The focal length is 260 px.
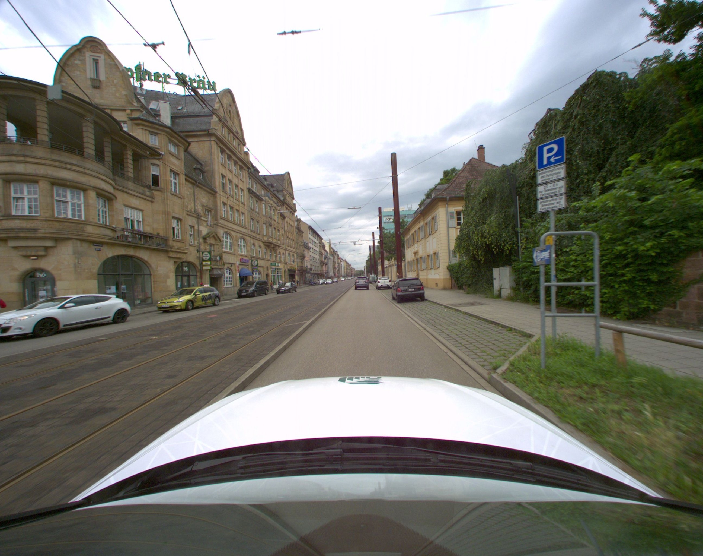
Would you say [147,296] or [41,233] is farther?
[147,296]

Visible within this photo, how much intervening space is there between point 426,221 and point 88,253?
25.4 meters

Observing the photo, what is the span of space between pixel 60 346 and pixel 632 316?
1434 cm

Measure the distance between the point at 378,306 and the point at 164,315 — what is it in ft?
37.1

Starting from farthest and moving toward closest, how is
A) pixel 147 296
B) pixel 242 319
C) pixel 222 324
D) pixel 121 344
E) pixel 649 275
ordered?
pixel 147 296 > pixel 242 319 > pixel 222 324 > pixel 121 344 > pixel 649 275

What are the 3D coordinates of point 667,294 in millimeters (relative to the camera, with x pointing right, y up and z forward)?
(6880, -395, 5810)

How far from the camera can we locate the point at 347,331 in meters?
7.50

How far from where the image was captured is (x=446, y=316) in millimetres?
9243

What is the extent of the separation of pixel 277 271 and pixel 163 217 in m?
34.2

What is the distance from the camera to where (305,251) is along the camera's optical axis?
7830 cm

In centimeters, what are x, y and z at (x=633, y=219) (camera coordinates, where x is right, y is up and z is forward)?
(723, 147, 686)

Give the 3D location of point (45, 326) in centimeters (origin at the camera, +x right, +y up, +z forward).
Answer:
(-1077, -172, 912)

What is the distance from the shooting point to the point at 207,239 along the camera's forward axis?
28.5 metres

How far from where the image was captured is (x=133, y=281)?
882 inches

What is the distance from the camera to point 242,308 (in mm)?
14671

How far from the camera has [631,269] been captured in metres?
6.25

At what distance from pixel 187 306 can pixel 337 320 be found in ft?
37.9

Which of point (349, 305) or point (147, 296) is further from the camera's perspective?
point (147, 296)

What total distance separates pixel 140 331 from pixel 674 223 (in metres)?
14.4

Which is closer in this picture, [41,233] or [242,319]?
[242,319]

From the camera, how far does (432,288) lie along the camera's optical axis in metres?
24.0

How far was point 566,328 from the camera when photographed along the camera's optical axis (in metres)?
5.82

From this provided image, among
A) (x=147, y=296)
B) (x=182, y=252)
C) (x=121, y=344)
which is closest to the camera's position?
(x=121, y=344)
